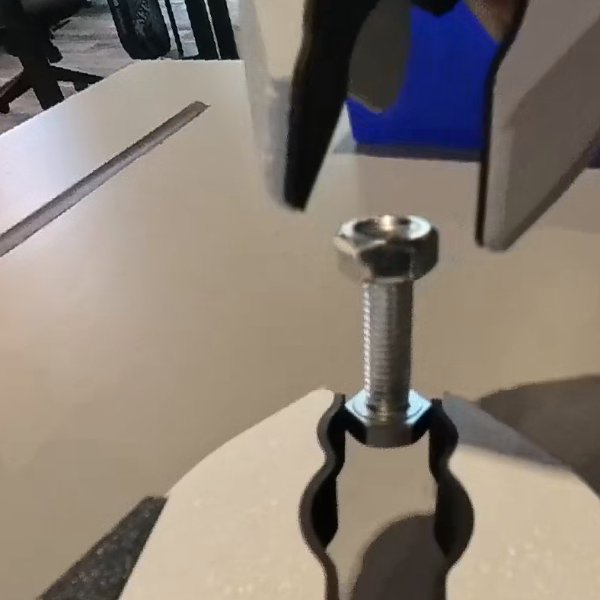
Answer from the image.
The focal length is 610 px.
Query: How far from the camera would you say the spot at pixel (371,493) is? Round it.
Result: The camera is 24 cm from the spot at pixel (371,493).
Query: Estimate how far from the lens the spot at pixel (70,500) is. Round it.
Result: Roughly 26 cm from the viewpoint.
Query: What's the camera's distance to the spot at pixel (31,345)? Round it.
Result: It's roughly 37 cm from the lens.
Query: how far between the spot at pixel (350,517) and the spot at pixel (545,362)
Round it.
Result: roughly 13 cm
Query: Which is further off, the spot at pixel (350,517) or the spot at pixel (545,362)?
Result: The spot at pixel (545,362) is farther.
